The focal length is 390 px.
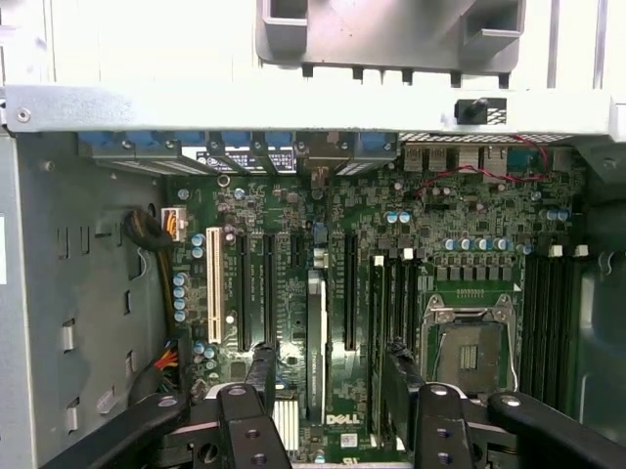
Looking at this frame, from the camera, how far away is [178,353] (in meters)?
0.274

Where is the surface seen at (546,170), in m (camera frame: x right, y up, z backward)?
(0.181, 0.053, -0.295)

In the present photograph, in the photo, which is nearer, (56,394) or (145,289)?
(56,394)

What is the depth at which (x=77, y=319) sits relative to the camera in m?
0.183

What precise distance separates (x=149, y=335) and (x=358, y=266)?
0.159m

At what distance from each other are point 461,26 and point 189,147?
0.245 meters

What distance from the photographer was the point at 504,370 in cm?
30.7

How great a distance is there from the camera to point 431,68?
0.304m

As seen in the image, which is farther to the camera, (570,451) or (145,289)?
(145,289)

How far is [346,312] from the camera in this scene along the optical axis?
0.974ft

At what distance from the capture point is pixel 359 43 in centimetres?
29.8

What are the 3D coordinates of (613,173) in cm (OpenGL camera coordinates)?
(19.0, 4.1, -24.0)

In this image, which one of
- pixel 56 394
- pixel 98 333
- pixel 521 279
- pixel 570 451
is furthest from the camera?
pixel 521 279

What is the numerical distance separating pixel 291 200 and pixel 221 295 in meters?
0.088

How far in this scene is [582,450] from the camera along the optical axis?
7.7 cm

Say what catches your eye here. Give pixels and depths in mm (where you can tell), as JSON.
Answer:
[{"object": "CPU socket", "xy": [470, 342], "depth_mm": 304}, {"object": "gpu", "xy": [314, 337]}]

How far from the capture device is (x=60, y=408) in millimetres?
168
